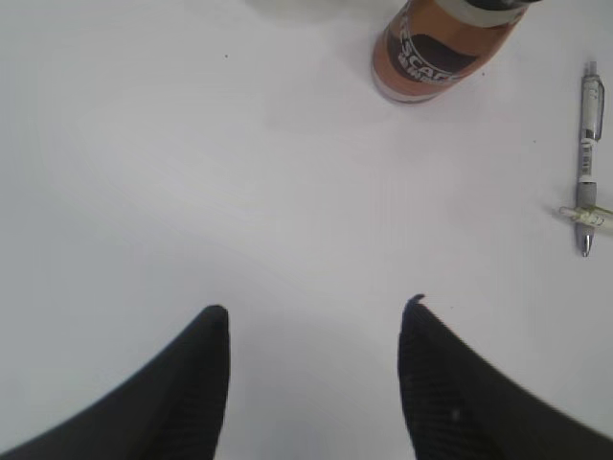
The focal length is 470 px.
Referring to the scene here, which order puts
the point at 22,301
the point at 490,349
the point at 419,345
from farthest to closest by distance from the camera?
the point at 490,349 > the point at 22,301 > the point at 419,345

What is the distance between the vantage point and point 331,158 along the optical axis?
321 millimetres

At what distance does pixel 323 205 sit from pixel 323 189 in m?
0.01

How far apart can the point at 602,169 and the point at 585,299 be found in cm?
9.7

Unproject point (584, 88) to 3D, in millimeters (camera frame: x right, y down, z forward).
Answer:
(208, -94, 355)

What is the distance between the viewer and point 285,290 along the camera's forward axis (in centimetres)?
31.0

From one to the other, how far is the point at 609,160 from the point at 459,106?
0.12 meters

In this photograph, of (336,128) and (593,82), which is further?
(593,82)

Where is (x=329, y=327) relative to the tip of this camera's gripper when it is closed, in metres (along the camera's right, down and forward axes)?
(0.013, 0.043, 0.193)

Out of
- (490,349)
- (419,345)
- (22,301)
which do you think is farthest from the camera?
(490,349)

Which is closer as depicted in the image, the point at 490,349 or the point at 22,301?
the point at 22,301

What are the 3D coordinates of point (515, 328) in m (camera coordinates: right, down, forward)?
(0.149, 0.081, 0.339)

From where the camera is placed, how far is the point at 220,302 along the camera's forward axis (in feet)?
0.99

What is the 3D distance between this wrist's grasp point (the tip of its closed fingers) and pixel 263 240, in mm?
191

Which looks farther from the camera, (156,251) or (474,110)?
(474,110)

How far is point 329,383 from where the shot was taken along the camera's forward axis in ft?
1.02

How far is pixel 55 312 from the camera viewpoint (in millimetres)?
284

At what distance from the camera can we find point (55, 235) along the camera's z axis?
0.937 feet

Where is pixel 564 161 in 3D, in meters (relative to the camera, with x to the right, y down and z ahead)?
(0.192, -0.039, 0.353)

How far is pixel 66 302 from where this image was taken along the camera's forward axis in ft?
0.94

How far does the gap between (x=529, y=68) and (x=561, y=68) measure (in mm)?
27

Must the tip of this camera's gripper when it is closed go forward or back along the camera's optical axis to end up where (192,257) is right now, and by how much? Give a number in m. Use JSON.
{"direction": "forward", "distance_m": 0.179}

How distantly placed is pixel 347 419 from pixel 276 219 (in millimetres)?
139

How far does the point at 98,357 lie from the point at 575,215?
0.33m

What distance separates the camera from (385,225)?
0.33m

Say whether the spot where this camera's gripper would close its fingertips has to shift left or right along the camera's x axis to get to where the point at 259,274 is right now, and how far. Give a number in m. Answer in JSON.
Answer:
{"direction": "left", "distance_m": 0.033}

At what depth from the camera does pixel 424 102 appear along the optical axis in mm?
331
